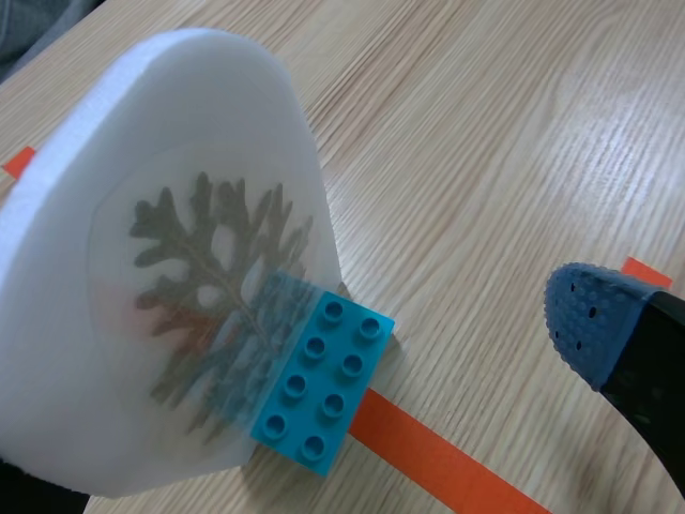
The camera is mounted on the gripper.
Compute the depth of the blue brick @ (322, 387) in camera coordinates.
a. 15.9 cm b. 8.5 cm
a. 15.9 cm
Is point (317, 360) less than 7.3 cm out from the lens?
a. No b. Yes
a. No
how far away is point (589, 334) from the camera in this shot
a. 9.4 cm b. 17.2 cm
a. 9.4 cm
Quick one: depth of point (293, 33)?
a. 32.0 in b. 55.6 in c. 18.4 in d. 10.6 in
d. 10.6 in
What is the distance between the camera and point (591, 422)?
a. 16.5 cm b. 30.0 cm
a. 16.5 cm
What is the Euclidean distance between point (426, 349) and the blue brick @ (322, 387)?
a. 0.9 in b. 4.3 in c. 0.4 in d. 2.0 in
d. 2.0 in
